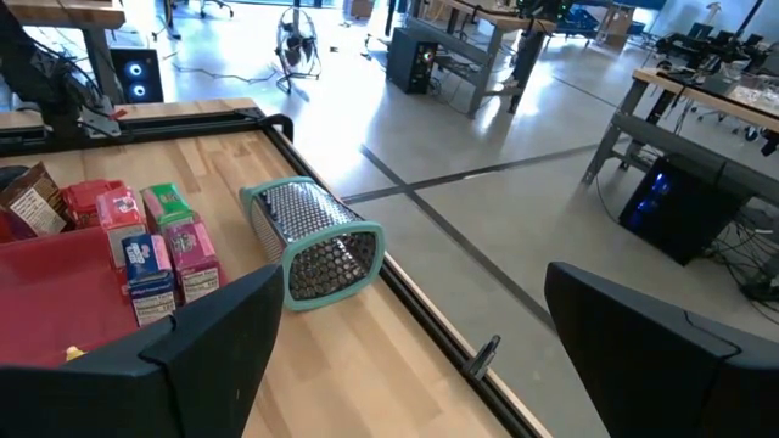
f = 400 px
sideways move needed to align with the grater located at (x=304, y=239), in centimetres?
left by 11.1 centimetres

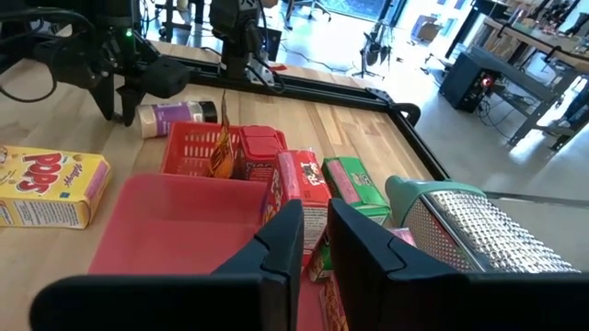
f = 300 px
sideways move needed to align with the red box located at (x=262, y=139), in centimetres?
left by 4.7 centimetres

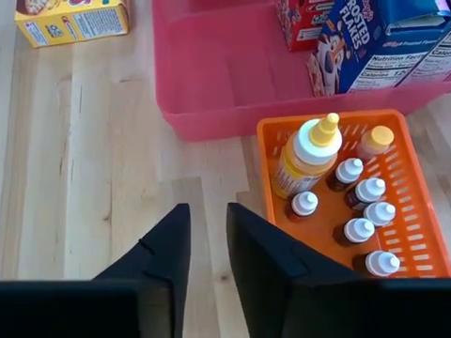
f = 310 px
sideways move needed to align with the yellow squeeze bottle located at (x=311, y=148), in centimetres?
right by 6.8 centimetres

